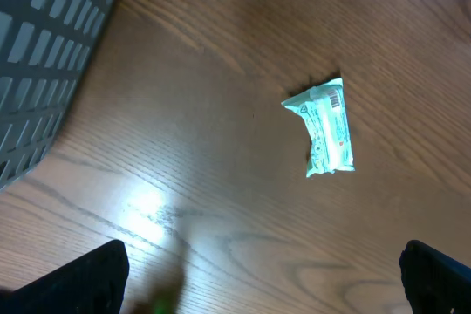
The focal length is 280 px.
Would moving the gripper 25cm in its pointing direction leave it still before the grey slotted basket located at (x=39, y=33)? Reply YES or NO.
NO
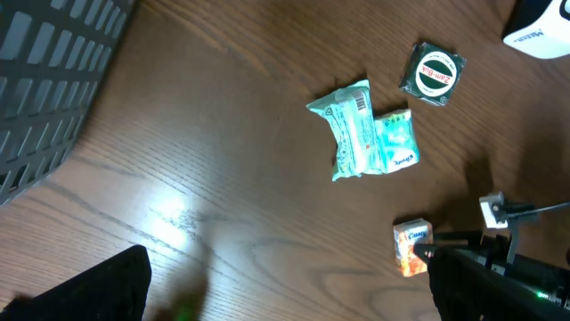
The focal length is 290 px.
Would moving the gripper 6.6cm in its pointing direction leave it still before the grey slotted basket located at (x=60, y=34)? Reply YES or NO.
YES
